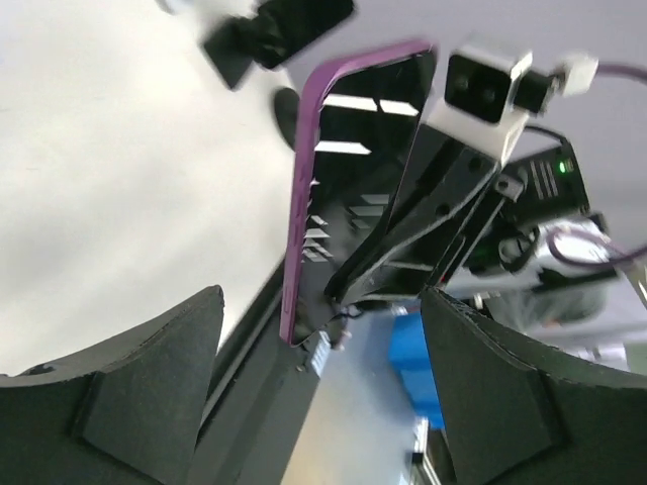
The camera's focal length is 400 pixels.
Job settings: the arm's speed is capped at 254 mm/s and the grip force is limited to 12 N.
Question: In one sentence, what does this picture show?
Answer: It shows a gripper's view of a purple-edged, phone-like object with a shiny black face, in front of black and white machinery and beside a pale surface.

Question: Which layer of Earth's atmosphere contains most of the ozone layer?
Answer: The stratosphere

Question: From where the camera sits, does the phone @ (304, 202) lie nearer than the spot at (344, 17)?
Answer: yes

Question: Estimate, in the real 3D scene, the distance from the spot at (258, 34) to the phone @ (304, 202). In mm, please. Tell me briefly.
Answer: It's about 452 millimeters.

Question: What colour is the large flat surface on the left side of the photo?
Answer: White or off-white

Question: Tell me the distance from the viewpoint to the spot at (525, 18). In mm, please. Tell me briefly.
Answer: Somewhere near 610 millimeters.

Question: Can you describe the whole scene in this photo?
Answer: A phone-like object with a glossy black face and a purple edge is tilted in the middle of the view, with two dark gripper fingers at the bottom. Behind it are black and white mechanical parts with cables, and a pale surface fills the left side. A bright blue object and a blurry background are visible on the right.

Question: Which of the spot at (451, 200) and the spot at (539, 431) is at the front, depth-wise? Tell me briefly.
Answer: Closer: the spot at (539, 431)

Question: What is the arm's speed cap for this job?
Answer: The arm's speed is capped at 254 mm/s.

